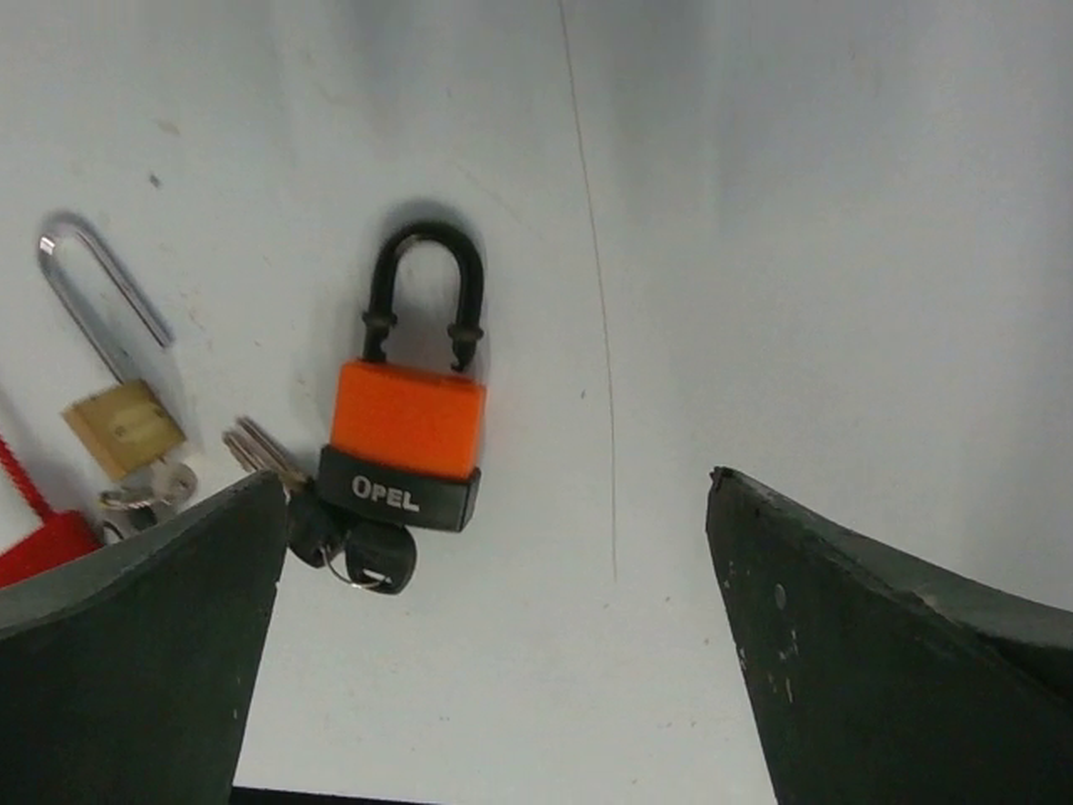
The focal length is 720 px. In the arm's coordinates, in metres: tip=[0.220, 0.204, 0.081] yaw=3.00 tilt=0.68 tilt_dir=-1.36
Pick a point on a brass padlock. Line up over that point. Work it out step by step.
Brass padlock: pixel (119, 420)
Where the gripper would land: (557, 410)
Error right in the picture ≈ -0.130 m
Error up in the picture ≈ -0.006 m
Picture right, in the arm's axes = (cos(yaw), sin(yaw)) = (cos(3.00), sin(3.00)) = (-0.990, 0.141)
Picture up, in the arm's axes = (-sin(yaw), cos(yaw)) = (-0.141, -0.990)
Move = error right * picture right + error up * picture up = -0.130 * (-0.990, 0.141) + (-0.006) * (-0.141, -0.990) = (0.130, -0.012) m
New position = tip + move = (0.220, 0.204) + (0.130, -0.012) = (0.350, 0.192) m
Distance to move = sqrt(0.130^2 + (-0.012)^2) = 0.131 m
Lined up before moving (within 0.02 m)? 0.131 >= 0.02, so no
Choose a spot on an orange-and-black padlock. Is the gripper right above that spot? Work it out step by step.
Orange-and-black padlock: pixel (396, 473)
Where the gripper would land: (557, 410)
Error right in the picture ≈ -0.040 m
Error up in the picture ≈ -0.016 m
Picture right, in the arm's axes = (cos(yaw), sin(yaw)) = (cos(3.00), sin(3.00)) = (-0.990, 0.141)
Picture up, in the arm's axes = (-sin(yaw), cos(yaw)) = (-0.141, -0.990)
Move = error right * picture right + error up * picture up = -0.040 * (-0.990, 0.141) + (-0.016) * (-0.141, -0.990) = (0.042, 0.010) m
New position = tip + move = (0.220, 0.204) + (0.042, 0.010) = (0.262, 0.214) m
Distance to move = sqrt(0.042^2 + 0.010^2) = 0.043 m
Lined up (within 0.02 m)? 0.043 >= 0.02, so no
